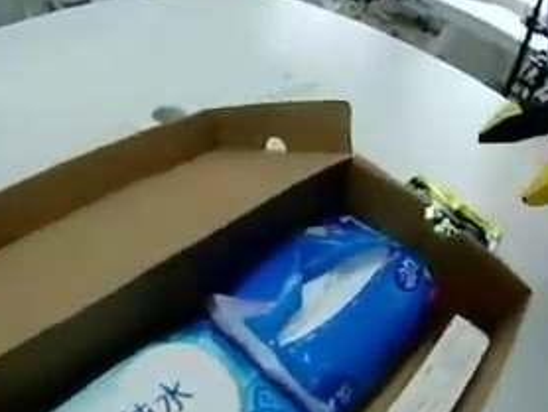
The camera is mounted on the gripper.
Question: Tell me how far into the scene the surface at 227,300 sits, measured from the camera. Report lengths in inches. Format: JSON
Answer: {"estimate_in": 8.7}

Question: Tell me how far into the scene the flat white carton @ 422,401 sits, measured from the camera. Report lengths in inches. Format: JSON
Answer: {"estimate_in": 7.2}

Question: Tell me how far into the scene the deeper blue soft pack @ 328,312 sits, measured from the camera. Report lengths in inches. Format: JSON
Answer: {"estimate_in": 8.6}

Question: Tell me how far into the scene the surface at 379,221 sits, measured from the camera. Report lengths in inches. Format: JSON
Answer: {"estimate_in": 11.2}

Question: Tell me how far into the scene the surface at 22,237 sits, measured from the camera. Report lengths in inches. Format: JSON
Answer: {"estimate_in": 10.4}

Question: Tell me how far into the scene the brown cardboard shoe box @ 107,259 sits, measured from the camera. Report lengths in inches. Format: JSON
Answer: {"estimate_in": 7.9}

